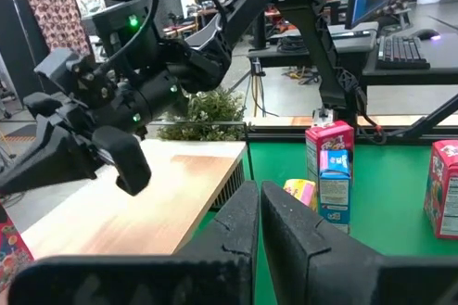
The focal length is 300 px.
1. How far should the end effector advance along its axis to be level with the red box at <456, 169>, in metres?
0.248 metres
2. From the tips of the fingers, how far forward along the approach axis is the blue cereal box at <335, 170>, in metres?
0.273 metres
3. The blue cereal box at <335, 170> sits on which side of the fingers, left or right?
right
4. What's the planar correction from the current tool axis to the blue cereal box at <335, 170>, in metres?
right: 0.129 metres / down: 0.120 metres
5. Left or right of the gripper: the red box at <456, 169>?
right
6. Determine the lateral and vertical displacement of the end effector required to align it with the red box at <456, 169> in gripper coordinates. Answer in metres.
right: 0.275 metres / down: 0.107 metres
